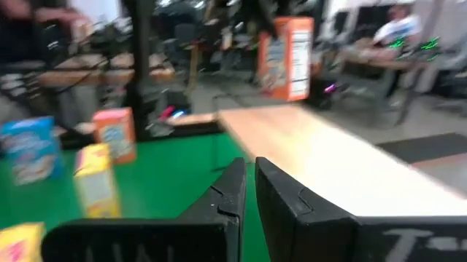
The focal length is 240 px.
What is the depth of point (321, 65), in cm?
383.4
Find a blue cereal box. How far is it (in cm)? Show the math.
Location: (30, 143)
Edge pixels: (24, 120), (38, 179)
Apparent size = sqrt((38 - 24)^2 + (179 - 120)^2) = 61 px
True size ≈ 12.6 cm
Depth = focal length * true size / apparent size = 240 * 12.6 / 61 = 49.6 cm
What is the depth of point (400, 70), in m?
3.02
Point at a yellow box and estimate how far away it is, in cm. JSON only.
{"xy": [95, 182], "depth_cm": 34.0}
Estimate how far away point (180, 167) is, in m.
0.57
